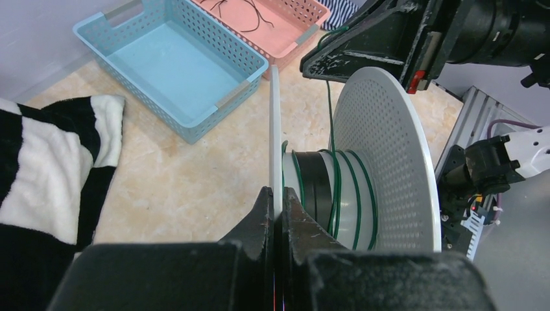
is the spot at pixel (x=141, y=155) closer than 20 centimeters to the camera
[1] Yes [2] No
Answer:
[2] No
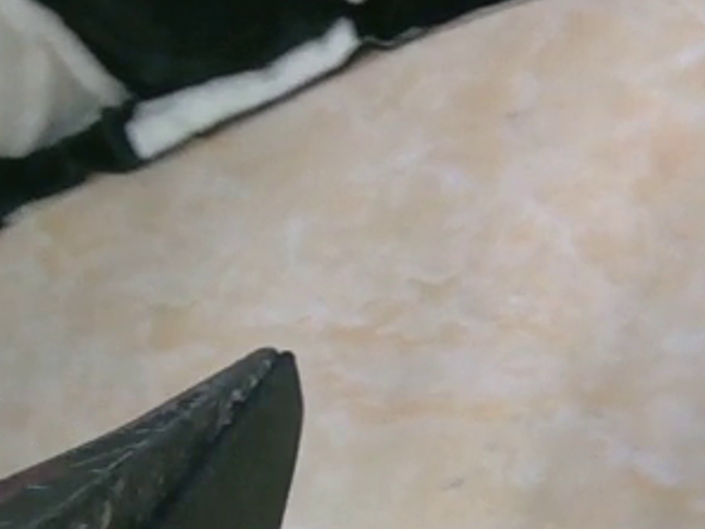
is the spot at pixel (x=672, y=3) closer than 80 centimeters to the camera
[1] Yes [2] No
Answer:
[1] Yes
